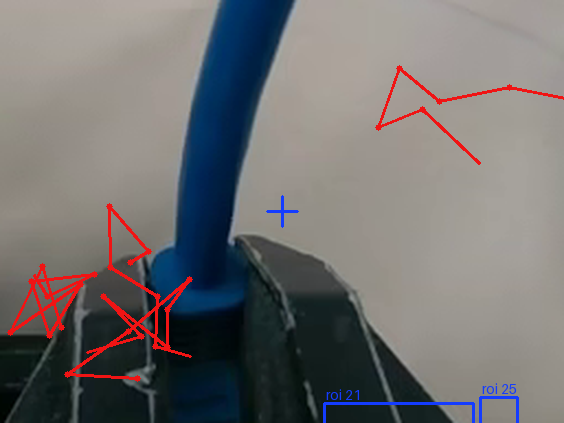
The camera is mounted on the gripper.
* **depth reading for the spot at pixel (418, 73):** 0.22 m.
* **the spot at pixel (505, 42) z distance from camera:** 0.23 m.
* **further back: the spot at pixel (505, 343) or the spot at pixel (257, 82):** The spot at pixel (505, 343).
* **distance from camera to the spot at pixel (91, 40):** 0.22 m.
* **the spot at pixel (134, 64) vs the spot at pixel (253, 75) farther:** The spot at pixel (134, 64).
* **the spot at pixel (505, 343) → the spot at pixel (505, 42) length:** 0.09 m.
